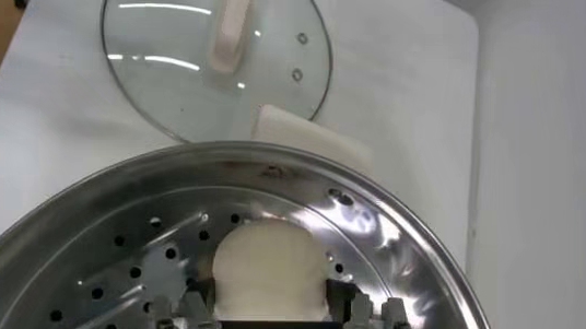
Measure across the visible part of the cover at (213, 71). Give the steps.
Actual span ≈ 26.6 cm
Endpoints: (112, 71), (331, 71)
Span in pixels = 331 - 112 = 219 px
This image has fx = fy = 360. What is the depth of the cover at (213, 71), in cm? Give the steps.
Depth = focal length * actual span / span in pixels = 360 * 26.6 / 219 = 43.7 cm
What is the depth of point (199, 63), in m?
0.420
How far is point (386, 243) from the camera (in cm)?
24.7
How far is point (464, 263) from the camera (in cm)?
47.3
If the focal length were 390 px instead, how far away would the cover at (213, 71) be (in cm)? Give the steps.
Depth = focal length * actual span / span in pixels = 390 * 26.6 / 219 = 47.4 cm
